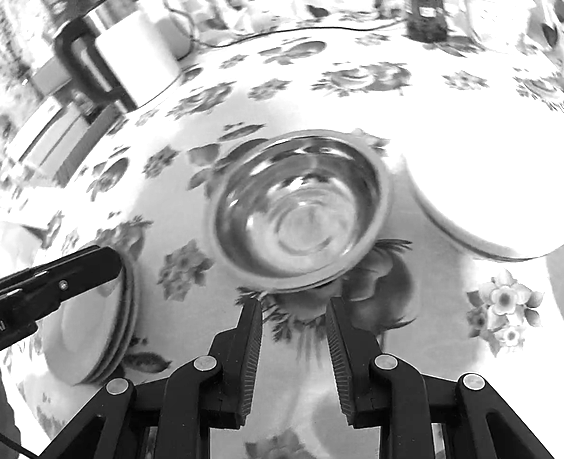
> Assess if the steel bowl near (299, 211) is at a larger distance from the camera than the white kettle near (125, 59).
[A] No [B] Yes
A
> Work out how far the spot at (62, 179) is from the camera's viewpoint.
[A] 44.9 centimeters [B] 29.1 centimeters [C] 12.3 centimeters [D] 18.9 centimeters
A
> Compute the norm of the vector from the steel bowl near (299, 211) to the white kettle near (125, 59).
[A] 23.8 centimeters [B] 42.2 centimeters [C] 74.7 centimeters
B
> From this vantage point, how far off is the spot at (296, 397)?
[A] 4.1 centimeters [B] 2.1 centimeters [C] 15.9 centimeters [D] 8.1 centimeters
C
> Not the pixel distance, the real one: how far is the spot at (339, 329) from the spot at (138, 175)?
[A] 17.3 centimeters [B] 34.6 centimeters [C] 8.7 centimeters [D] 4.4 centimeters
B
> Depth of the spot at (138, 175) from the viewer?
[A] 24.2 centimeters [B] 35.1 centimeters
B
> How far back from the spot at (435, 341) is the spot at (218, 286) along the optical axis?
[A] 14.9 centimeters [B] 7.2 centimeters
B
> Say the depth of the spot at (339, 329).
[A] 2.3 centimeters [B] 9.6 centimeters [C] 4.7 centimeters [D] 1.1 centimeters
B
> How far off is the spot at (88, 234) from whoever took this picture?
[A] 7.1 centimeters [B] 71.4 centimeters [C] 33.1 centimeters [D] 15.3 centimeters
C
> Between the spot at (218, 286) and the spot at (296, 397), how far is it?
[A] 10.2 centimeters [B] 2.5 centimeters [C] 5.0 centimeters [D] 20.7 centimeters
A
